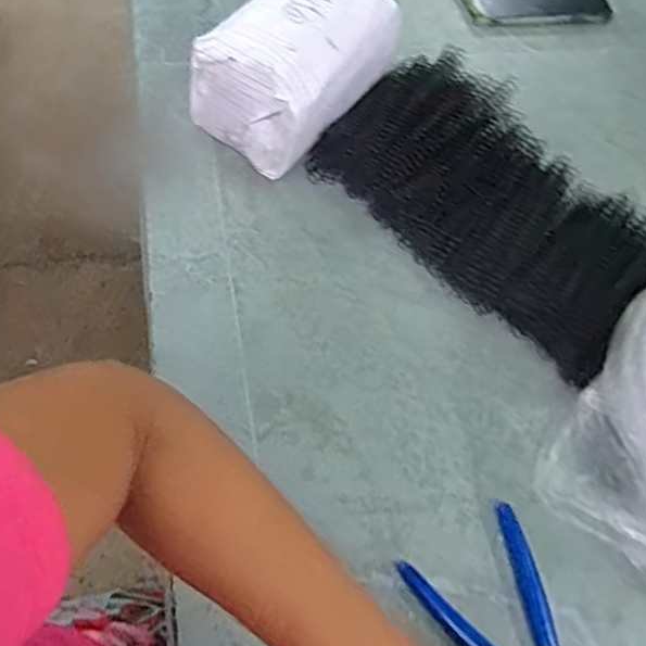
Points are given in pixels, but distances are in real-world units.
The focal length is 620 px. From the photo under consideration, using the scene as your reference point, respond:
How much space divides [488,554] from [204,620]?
0.18 meters

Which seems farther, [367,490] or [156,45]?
[156,45]

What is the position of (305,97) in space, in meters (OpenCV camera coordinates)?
(-0.014, -0.181, 0.480)

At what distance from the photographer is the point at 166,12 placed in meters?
0.64

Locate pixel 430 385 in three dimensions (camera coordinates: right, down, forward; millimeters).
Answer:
(75, 42, 496)

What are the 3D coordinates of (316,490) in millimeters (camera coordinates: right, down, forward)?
(-8, 108, 448)

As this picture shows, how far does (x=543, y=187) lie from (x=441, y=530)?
290 mm

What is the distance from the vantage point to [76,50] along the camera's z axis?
1.79 meters

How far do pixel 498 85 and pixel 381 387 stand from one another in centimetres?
29.3

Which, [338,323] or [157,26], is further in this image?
[157,26]

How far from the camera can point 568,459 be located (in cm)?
48.1

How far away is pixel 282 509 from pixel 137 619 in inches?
12.79

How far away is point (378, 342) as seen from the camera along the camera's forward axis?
19.78 inches

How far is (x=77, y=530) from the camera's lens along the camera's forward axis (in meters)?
0.25

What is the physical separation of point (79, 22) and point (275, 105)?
171.0 centimetres

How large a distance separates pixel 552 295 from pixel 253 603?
350 millimetres

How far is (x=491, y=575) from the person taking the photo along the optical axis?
448mm

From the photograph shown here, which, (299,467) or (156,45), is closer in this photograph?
(299,467)

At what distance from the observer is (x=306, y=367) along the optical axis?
0.48 meters

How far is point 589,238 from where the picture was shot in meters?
0.55

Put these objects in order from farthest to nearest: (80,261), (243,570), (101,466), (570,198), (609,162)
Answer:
(80,261) > (609,162) > (570,198) > (243,570) > (101,466)

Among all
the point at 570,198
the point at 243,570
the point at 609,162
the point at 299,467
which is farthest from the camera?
the point at 609,162

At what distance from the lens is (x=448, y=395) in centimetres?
49.6
